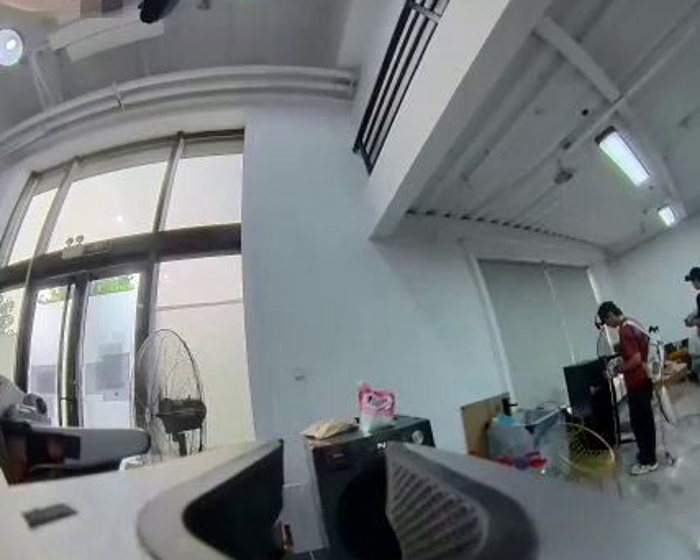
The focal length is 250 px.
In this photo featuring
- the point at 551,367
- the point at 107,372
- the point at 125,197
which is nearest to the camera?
the point at 107,372

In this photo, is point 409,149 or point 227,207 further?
point 227,207

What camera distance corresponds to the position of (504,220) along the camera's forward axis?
2818mm

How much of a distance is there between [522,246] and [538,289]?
0.664m

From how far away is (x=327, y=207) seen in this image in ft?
7.826

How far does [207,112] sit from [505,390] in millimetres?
4588

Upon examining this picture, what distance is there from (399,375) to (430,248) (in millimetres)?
1344

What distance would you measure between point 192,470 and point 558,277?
4708 millimetres

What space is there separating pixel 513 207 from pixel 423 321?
5.836 feet

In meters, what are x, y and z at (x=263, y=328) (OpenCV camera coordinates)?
(-0.643, 0.347, 1.752)

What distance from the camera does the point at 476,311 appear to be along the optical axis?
237.0cm

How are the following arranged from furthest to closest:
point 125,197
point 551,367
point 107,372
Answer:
point 551,367
point 125,197
point 107,372

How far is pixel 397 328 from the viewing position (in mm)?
2039

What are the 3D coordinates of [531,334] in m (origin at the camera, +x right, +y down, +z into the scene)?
(2.281, 0.605, 2.687)

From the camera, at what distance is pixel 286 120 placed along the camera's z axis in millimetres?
2867

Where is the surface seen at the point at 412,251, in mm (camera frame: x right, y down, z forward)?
(606, -288, 2435)

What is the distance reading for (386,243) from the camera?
2387 millimetres

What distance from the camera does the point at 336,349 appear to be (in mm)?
1829

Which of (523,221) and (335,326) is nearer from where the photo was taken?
(335,326)

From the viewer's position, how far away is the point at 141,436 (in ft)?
0.506

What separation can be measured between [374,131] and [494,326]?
89.98 inches

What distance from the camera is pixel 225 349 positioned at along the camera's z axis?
1.882 meters

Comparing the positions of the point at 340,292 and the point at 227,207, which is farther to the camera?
the point at 227,207
